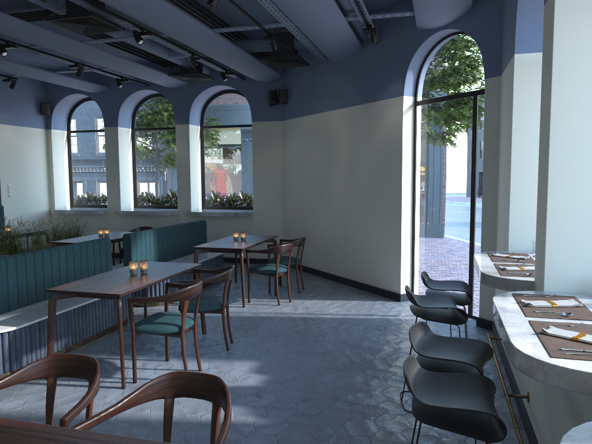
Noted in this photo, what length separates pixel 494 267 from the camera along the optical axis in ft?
12.1

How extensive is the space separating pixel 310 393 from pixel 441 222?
3.24 m

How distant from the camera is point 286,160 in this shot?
9.37m

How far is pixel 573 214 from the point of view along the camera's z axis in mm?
2868

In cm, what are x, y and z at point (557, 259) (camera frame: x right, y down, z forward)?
(148, 21, 291)

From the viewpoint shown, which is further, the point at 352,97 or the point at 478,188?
the point at 352,97

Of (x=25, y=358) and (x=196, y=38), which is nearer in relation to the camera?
(x=25, y=358)

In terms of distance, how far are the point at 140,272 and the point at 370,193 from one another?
11.7 ft

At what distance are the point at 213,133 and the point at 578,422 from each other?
29.8 ft

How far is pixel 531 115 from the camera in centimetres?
433

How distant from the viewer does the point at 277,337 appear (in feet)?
17.4

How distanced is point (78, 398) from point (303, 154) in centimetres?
580

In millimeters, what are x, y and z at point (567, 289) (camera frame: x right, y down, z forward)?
(1540, 382, 2909)

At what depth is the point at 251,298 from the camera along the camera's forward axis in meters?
7.02

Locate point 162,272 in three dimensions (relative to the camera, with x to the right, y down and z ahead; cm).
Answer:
(-128, 48, 494)

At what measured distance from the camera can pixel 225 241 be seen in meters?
7.24

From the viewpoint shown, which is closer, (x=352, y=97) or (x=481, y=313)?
(x=481, y=313)

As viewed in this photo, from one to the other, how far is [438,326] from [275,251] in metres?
2.18

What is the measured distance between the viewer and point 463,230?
6071 mm

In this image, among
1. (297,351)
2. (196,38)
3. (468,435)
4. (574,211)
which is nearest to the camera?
(468,435)

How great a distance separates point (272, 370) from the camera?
4.42 metres

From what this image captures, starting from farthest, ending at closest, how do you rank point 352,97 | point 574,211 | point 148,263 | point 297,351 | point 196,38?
point 352,97, point 196,38, point 148,263, point 297,351, point 574,211

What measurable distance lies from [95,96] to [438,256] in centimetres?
773
